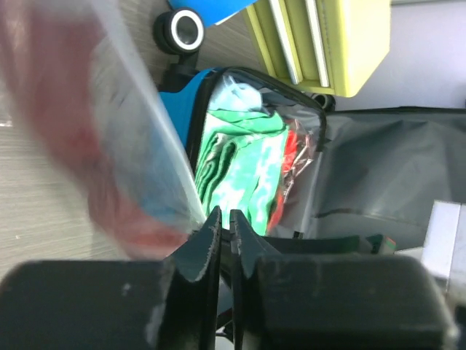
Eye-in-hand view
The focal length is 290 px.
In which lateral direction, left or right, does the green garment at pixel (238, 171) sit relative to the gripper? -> Right.
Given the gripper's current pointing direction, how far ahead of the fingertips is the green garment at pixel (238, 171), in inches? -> About 7.3 inches.
